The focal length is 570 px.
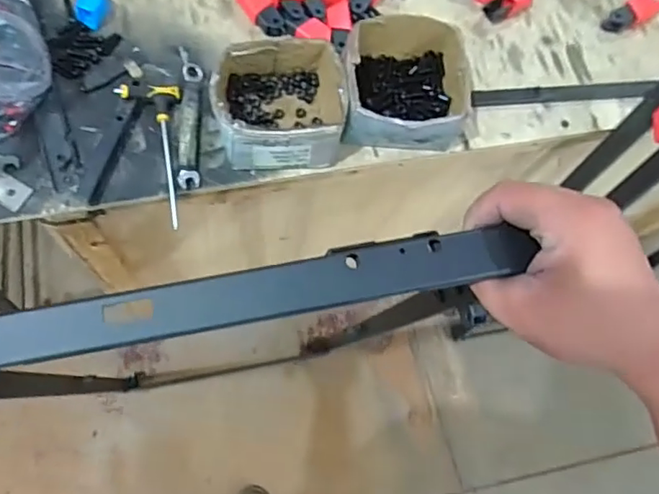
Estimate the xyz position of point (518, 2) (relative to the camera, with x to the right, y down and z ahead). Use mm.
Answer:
(280, -369, 877)

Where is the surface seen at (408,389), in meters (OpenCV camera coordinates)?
(0.183, 0.343, 1.427)

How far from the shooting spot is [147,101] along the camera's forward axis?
71.7 cm

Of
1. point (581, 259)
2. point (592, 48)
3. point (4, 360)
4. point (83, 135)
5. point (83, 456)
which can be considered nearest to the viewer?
point (4, 360)

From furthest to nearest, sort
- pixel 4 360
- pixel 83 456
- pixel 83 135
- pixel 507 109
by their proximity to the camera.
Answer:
pixel 83 456 → pixel 507 109 → pixel 83 135 → pixel 4 360

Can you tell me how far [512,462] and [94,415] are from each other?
992mm

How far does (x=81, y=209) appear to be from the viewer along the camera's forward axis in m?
0.67

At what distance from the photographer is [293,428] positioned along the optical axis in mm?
1332

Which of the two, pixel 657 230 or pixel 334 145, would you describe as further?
pixel 657 230

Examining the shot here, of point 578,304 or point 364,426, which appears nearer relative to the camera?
point 578,304

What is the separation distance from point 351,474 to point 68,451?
2.137 feet

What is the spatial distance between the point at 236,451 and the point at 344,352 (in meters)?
0.34

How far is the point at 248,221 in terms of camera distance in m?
0.90

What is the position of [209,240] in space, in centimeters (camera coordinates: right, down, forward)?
(-20.1, -1.1, 92.0)

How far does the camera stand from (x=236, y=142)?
657 millimetres

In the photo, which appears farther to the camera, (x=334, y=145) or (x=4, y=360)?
(x=334, y=145)

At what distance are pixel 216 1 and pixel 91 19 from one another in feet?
0.60

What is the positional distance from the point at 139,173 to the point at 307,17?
32.3 centimetres

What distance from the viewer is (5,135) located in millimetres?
675

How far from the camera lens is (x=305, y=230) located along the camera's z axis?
3.240ft

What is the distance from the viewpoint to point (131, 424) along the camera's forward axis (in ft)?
4.27

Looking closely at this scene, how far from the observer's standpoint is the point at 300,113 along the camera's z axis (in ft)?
2.47

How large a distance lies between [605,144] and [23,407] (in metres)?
1.26
